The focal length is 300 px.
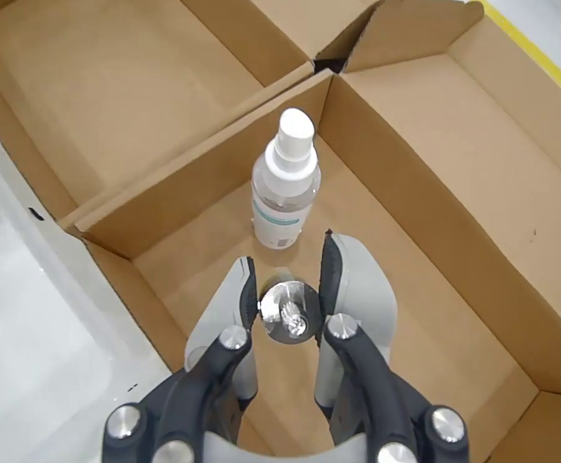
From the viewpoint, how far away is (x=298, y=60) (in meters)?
0.245

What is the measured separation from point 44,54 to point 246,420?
38.4 cm

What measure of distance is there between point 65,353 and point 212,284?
0.120 metres

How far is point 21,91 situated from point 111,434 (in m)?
0.348

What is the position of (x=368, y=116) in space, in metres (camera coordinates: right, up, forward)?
(0.064, 0.087, 0.233)

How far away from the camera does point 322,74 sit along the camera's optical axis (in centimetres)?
23.0

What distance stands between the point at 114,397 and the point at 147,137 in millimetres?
216

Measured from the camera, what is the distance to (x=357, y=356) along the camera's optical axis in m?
0.078

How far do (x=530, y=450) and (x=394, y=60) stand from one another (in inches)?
13.26

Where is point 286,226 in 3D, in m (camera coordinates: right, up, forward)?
(0.001, 0.003, 0.194)

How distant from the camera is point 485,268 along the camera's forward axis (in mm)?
216

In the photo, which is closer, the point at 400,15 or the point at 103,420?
the point at 103,420

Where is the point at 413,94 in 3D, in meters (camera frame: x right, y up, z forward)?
(0.112, 0.117, 0.258)

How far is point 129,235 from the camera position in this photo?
0.218m

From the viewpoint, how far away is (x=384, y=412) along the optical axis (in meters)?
0.063

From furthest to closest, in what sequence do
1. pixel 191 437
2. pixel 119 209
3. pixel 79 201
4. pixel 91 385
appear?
pixel 79 201 → pixel 91 385 → pixel 119 209 → pixel 191 437

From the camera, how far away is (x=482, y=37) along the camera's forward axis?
0.330m

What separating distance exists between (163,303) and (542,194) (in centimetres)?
34.9

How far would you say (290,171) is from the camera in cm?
14.7

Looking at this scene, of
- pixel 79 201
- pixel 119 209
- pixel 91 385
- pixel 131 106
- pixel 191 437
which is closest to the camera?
pixel 191 437

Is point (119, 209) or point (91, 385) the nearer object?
point (119, 209)

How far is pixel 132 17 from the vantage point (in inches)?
12.68
